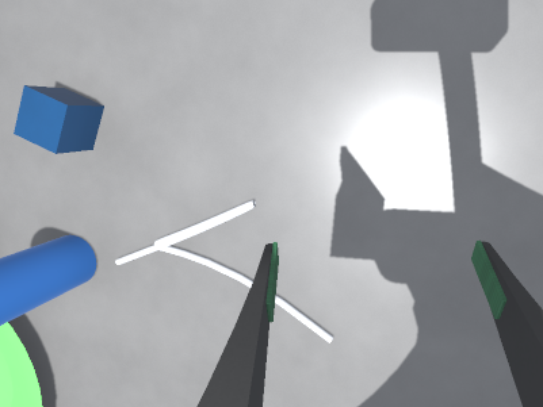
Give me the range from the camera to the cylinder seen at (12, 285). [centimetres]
It's 29.8 centimetres away.

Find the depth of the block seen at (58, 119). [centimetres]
30.5 centimetres, roughly.

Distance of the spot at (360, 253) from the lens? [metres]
0.290 metres or so.

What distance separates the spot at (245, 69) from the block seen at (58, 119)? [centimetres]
Looks like 13.1 centimetres.

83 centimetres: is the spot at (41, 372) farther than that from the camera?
No

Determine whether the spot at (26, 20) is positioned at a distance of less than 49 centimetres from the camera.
Yes

